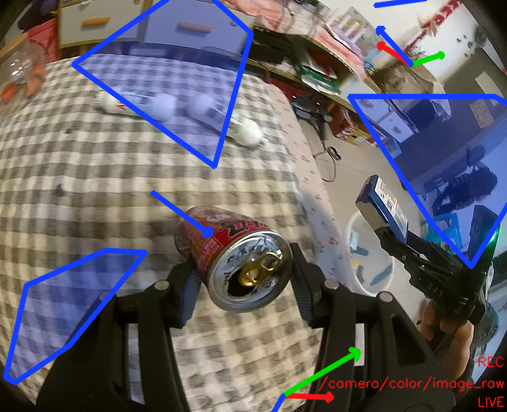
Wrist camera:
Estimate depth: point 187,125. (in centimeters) roughly 24.6 centimetres
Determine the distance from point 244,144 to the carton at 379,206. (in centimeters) roughly 18.8 centimetres
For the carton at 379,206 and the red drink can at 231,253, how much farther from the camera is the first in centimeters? roughly 9.1 centimetres
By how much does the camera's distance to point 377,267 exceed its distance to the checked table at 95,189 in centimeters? roughly 19.8 centimetres
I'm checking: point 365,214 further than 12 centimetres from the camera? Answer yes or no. yes
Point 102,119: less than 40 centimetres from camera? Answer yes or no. yes
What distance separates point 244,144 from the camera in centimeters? roughly 25.7 centimetres
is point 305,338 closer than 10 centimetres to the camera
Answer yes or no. no
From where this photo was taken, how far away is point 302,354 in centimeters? roughly 17.7 centimetres
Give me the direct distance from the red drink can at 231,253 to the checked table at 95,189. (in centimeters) roughly 17.8 centimetres
